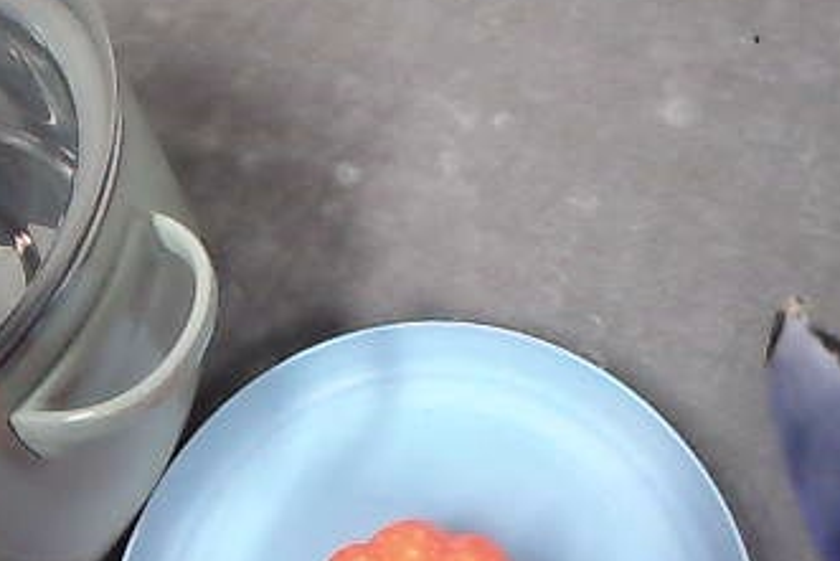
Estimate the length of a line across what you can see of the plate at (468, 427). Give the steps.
Physical size ≈ 19.3 cm
Opposite edges: (138, 528), (734, 528)
Apparent size = 734 - 138 = 596 px
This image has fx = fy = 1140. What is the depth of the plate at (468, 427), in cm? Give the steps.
Distance = focal length · physical size / apparent size = 1140 · 19.3 / 596 = 36.9 cm
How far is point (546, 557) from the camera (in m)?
0.381
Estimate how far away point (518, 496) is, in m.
0.394
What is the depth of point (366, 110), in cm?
51.5
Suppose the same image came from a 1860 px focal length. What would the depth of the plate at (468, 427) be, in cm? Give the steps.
Distance = focal length · physical size / apparent size = 1860 · 19.3 / 596 = 60.2 cm
